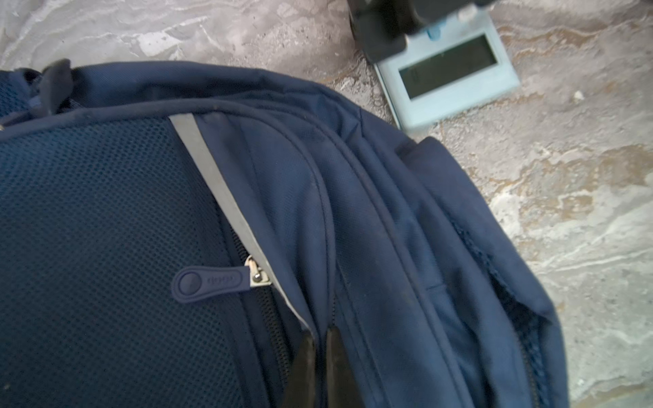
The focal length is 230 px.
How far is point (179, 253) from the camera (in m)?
0.100
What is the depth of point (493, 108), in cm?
16.4
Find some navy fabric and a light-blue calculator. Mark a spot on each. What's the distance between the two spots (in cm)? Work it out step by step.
Navy fabric: at (395, 261), depth ≈ 9.8 cm
Light-blue calculator: at (452, 71), depth ≈ 15.8 cm
Offset in the image plane ≈ 12.5 cm
Depth offset = 15.8 − 9.8 = 6.0 cm
Straight-line distance = √(offset in the image plane² + depth offset²) = √(12.5² + 6.0²) = 13.9 cm
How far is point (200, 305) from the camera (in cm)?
9.6
